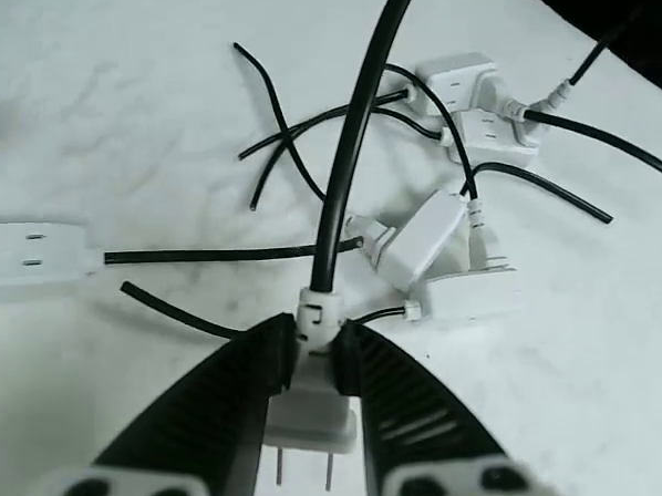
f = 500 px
### The plug located at x=307, y=413 is how far from the camera?
roughly 12.8 centimeters

### Q: distance between the spot at x=390, y=278 and the plug located at x=307, y=413?
roughly 12.1 centimeters

### What depth does the camera see the outlet strip located at x=28, y=255 at?
roughly 21.7 centimeters

